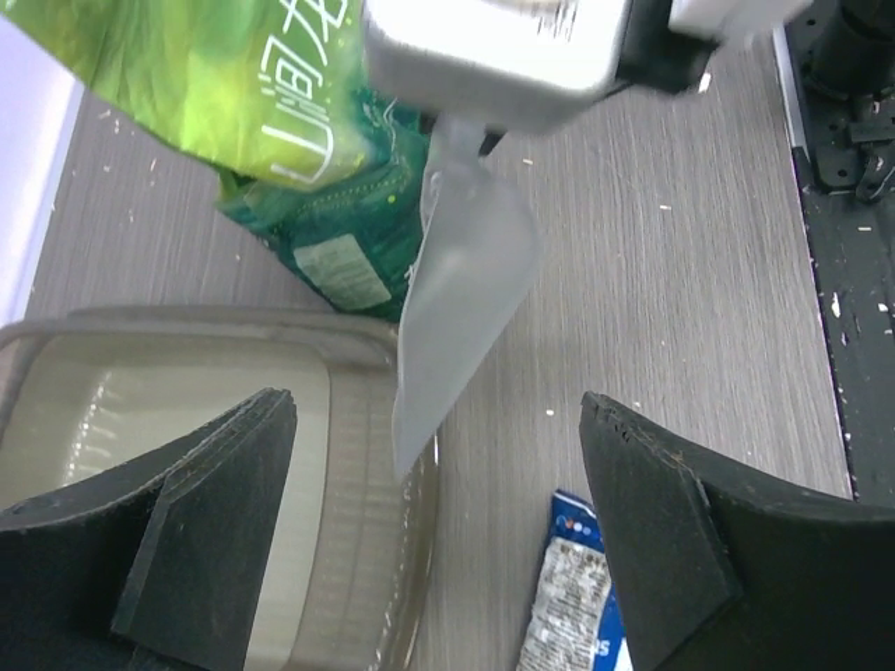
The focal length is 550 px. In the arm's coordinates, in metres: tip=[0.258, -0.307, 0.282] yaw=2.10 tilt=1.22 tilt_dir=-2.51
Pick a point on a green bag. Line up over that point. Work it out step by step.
Green bag: pixel (249, 84)
Going straight down, the gripper lands at: (532, 482)
Error right in the picture ≈ -0.114 m
Error up in the picture ≈ 0.185 m
Picture right, in the arm's axes = (cos(yaw), sin(yaw)) = (cos(2.10), sin(2.10)) = (-0.505, 0.863)
Picture up, in the arm's axes = (-sin(yaw), cos(yaw)) = (-0.863, -0.505)
Move = error right × picture right + error up × picture up = -0.114 × (-0.505, 0.863) + 0.185 × (-0.863, -0.505) = (-0.102, -0.192) m
New position = tip + move = (0.258, -0.307) + (-0.102, -0.192) = (0.156, -0.499) m
Distance to move = √((-0.102)² + (-0.192)²) = 0.217 m
Already lined up (within 0.02 m)? 0.217 ≥ 0.02, so no
